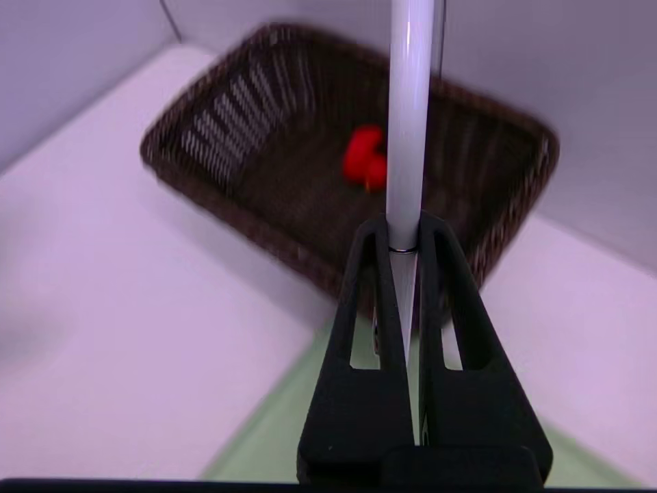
camera depth of point <497, 128> (centimeters) = 34.2
camera depth of point <285, 51> (centimeters) = 43.6
camera depth of the white pen at <408, 116> (centimeters) = 10.5
camera depth of point <300, 286> (centimeters) = 40.0
camera depth of point <316, 40> (centimeters) = 41.1
camera depth of point <69, 29> (centimeters) = 51.7
measured depth of point <79, 324> (centimeters) = 41.5
point <651, 140> depth estimate (centimeters) = 28.3
